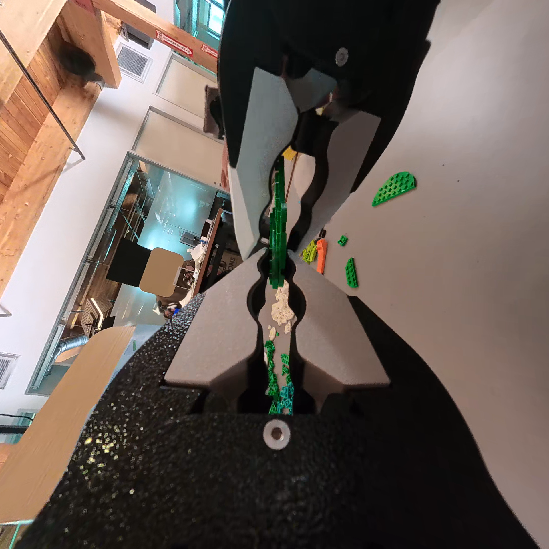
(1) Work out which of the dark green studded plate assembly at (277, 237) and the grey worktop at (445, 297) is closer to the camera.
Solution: the dark green studded plate assembly
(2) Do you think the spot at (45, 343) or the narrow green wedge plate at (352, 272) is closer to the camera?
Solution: the narrow green wedge plate at (352, 272)
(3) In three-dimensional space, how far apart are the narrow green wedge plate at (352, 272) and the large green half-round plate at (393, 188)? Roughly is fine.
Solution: 116mm
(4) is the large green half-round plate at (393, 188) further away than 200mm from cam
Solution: yep
